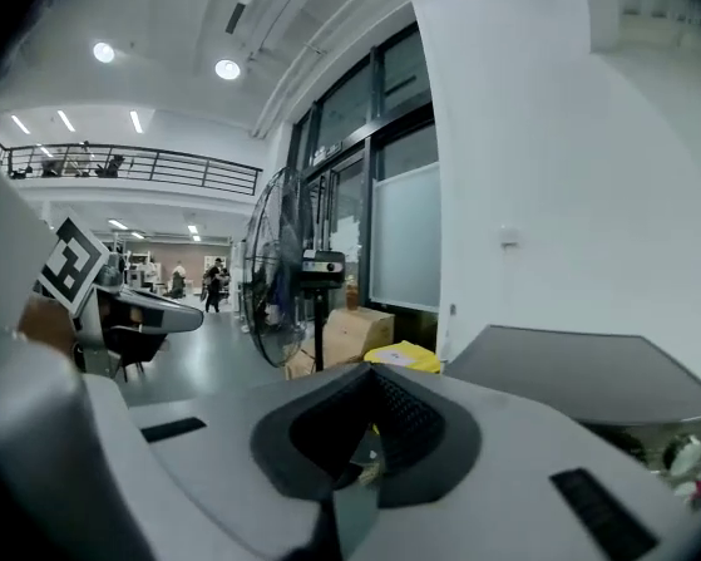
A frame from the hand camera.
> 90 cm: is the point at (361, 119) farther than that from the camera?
Yes.
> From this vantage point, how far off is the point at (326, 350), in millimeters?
1332 mm.
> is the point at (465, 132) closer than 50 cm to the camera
No.
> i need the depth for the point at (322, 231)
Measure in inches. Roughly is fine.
102 in.
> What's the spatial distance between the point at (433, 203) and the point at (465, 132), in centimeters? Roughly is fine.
62 cm.
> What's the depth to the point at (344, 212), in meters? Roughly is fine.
2.29 m.
